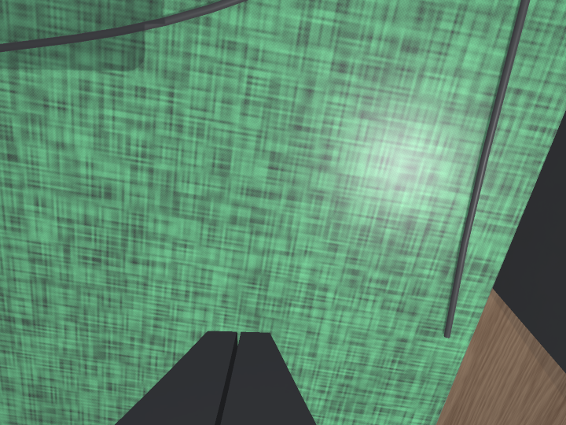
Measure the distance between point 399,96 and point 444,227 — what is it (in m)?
0.089

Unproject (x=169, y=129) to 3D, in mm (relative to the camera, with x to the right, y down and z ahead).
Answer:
(-68, -50, 238)

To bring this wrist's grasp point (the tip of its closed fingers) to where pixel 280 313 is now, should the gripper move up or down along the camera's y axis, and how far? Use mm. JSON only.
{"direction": "down", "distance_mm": 43}

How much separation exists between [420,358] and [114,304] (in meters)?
0.226

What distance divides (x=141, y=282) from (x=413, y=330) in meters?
0.195

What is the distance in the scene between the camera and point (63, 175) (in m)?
0.250

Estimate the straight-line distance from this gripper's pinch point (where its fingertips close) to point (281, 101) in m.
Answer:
0.174

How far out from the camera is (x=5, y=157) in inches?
9.72

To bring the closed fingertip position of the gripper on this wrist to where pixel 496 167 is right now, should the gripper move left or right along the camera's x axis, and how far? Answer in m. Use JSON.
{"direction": "right", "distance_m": 0.138}

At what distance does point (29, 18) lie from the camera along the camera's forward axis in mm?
218

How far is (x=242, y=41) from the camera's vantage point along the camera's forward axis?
0.219 m

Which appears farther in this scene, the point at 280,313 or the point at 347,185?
the point at 280,313

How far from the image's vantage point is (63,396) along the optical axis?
316 mm

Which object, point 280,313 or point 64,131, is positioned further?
point 280,313

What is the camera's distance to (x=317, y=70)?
22.3 centimetres

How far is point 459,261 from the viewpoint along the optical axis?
25.9 centimetres

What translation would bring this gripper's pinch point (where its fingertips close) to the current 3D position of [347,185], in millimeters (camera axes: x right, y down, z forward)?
(49, -45, 163)

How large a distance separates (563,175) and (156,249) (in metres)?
0.682

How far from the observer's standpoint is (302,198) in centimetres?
25.1

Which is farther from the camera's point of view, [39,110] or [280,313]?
[280,313]

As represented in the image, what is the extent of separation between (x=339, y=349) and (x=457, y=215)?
127 mm

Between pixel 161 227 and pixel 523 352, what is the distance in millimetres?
1170

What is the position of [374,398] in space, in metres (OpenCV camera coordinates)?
(0.071, 0.144, 0.307)

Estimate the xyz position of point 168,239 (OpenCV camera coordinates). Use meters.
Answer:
(-0.076, 0.018, 0.264)

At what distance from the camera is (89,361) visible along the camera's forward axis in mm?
303
